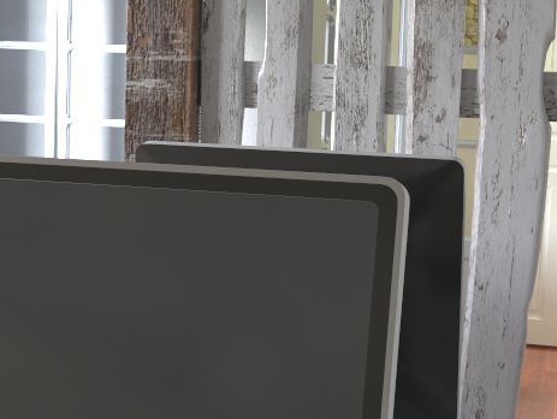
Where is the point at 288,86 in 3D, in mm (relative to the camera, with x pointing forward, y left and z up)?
(2697, -26, 311)

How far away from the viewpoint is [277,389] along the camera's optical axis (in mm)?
894

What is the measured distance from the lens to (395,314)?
34.3 inches

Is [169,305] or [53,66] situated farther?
[53,66]

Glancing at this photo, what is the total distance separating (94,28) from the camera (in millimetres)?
6710

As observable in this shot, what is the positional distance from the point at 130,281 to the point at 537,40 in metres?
1.79

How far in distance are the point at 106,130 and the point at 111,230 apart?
5882 millimetres

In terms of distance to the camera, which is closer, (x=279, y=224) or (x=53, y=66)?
(x=279, y=224)

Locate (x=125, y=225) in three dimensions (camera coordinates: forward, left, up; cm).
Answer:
(95, 13, -1)

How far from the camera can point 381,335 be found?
874mm

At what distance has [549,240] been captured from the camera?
5.92 metres

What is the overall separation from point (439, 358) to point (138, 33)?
1527 mm

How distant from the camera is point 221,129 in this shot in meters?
2.75

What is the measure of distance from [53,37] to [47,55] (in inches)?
4.4

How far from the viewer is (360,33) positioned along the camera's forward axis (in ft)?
8.64

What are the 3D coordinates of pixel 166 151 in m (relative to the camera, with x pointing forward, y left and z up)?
(1.56, 0.16, 0.08)

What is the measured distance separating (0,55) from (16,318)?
6225mm

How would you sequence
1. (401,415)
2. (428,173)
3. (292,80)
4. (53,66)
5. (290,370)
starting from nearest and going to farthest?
(290,370) < (428,173) < (401,415) < (292,80) < (53,66)

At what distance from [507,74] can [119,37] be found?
446 centimetres

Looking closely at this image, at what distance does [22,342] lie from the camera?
38.0 inches

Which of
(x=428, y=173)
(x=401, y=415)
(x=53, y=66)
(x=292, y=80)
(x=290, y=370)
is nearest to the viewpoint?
(x=290, y=370)

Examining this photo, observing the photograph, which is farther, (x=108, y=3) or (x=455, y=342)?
(x=108, y=3)

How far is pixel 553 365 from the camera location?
5540mm
